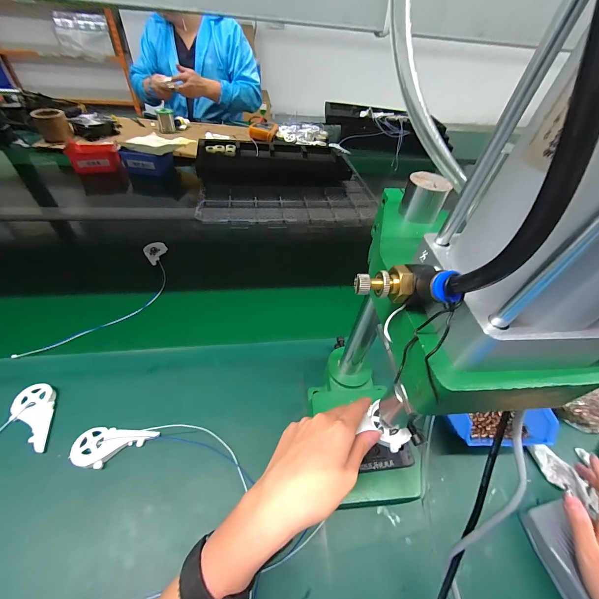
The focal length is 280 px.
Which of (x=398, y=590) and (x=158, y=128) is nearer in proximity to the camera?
(x=398, y=590)

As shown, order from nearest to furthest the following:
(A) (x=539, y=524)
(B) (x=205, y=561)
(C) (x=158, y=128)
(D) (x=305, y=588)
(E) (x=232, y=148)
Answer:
(B) (x=205, y=561), (D) (x=305, y=588), (A) (x=539, y=524), (E) (x=232, y=148), (C) (x=158, y=128)

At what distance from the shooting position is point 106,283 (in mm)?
1335

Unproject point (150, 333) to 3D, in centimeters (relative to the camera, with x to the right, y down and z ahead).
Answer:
(-28.2, 6.5, 52.4)

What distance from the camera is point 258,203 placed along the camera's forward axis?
76.7 centimetres

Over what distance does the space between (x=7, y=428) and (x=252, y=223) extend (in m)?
0.567

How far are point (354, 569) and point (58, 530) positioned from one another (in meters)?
0.324

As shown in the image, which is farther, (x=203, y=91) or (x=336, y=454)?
(x=203, y=91)

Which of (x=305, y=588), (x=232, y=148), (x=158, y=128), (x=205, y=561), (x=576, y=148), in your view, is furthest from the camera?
(x=158, y=128)

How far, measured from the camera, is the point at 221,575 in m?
0.192

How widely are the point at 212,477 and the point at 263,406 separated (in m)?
0.109

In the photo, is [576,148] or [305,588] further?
[305,588]

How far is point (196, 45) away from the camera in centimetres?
112.2

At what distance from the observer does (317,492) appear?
20.5cm

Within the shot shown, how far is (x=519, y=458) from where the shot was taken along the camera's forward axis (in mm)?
208

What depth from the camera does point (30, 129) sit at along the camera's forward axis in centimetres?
94.1

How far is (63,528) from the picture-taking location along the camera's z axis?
0.303 metres

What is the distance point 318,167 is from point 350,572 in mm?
998

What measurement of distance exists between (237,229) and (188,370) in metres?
0.389

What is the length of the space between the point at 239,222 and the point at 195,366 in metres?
0.404

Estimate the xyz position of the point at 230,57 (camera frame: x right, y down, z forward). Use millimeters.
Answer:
(-288, -1006, 1156)

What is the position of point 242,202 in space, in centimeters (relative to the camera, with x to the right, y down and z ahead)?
(-15.5, -26.4, 76.0)

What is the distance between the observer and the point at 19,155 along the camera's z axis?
3.018ft
